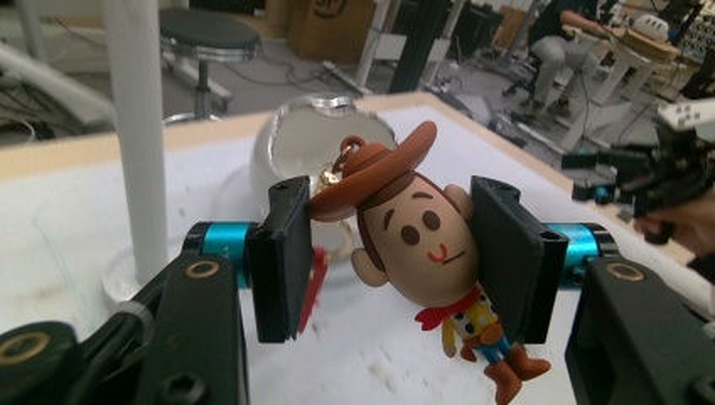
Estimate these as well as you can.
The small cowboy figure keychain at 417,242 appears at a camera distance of 9.5 cm.
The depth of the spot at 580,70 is 297.8 cm.
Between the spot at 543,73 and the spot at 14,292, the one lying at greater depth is the spot at 543,73.
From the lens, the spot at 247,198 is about 34.0 cm away.
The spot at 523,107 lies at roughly 327.4 cm from the camera.
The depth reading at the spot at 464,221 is 10.1 cm.
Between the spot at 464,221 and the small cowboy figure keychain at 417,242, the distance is 1.6 cm.
